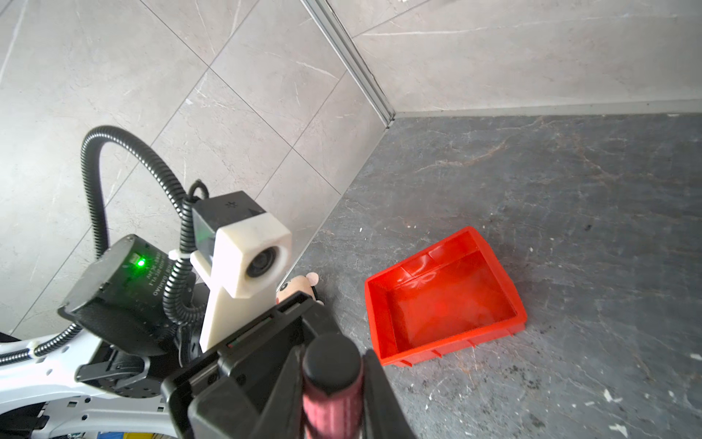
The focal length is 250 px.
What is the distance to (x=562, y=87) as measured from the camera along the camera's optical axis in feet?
1.35

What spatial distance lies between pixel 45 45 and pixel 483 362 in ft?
2.79

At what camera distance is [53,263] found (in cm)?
51.4

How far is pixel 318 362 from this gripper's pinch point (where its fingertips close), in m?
0.03

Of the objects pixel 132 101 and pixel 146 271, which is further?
pixel 132 101

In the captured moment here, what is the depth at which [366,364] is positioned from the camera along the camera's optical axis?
0.08m

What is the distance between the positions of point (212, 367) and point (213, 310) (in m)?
0.04

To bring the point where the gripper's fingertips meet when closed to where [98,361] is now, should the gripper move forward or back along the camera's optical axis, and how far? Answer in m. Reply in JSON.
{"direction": "forward", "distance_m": 0.114}

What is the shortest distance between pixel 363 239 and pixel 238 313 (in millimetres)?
457

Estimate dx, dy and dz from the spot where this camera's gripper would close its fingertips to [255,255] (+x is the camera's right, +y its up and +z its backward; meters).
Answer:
(-0.034, 0.036, -0.012)

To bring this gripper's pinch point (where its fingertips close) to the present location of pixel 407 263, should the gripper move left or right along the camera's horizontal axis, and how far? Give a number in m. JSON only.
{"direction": "right", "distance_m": 0.116}

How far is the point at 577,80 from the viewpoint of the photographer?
1.272 feet

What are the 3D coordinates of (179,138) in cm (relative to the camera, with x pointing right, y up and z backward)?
(-35.9, 17.6, -56.5)

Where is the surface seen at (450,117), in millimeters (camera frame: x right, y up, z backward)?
(272, 227, -583)

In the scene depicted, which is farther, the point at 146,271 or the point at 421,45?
the point at 421,45

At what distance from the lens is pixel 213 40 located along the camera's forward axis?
547 mm

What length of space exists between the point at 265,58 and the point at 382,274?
55.8 centimetres

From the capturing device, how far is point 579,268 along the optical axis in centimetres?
30.1

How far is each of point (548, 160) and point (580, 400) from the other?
0.31 metres

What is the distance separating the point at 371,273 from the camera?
514 mm

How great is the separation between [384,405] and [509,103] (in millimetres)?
611

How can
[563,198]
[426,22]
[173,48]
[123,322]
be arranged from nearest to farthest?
[123,322] → [563,198] → [426,22] → [173,48]

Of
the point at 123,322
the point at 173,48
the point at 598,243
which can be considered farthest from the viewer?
the point at 173,48

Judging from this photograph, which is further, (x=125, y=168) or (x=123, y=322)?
(x=125, y=168)

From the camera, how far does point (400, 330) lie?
40.7 centimetres

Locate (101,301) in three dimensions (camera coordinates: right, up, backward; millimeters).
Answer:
(-140, -46, -147)

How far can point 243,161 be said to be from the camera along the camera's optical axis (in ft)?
2.11
